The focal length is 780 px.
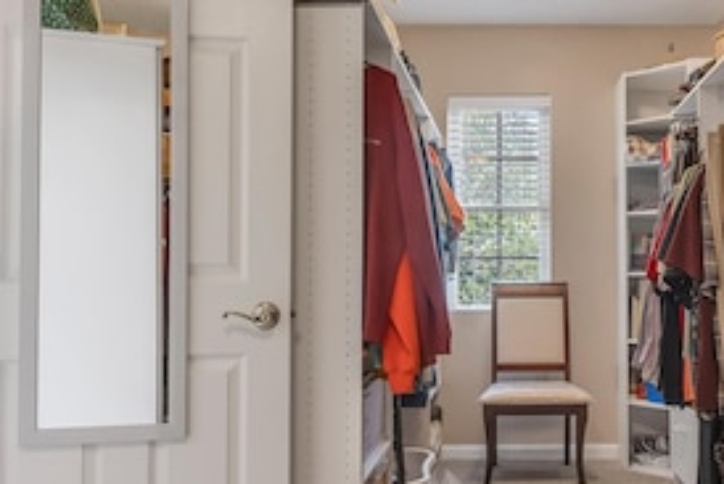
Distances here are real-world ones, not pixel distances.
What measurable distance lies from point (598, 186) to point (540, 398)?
4.66 feet

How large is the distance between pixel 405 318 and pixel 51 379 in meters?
0.87

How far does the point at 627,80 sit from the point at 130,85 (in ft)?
9.75

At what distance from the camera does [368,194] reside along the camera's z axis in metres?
2.27

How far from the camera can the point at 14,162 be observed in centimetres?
198

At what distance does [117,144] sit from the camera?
2006 millimetres

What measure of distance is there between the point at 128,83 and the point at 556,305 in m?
2.84

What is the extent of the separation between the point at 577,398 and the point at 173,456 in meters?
2.27

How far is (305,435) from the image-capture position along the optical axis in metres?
2.08

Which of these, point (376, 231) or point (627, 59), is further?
point (627, 59)

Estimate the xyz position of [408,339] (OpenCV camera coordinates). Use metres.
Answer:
(0.14, 0.28, 2.21)

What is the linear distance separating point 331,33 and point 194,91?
1.24 ft

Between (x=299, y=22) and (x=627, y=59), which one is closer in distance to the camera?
(x=299, y=22)

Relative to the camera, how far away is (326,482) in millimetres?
2074

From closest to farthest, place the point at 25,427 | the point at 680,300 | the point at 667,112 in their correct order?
the point at 25,427 < the point at 680,300 < the point at 667,112

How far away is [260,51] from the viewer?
2.01 meters

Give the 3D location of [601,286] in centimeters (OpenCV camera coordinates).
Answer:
(140, 26, 440)

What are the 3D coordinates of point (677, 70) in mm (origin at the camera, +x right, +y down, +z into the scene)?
(1679, -913, 3951)

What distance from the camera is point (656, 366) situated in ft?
9.51

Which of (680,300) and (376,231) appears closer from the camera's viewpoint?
(376,231)

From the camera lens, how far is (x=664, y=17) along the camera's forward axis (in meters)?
4.22

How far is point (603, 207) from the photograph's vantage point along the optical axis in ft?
14.5

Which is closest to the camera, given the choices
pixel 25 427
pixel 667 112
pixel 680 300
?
pixel 25 427
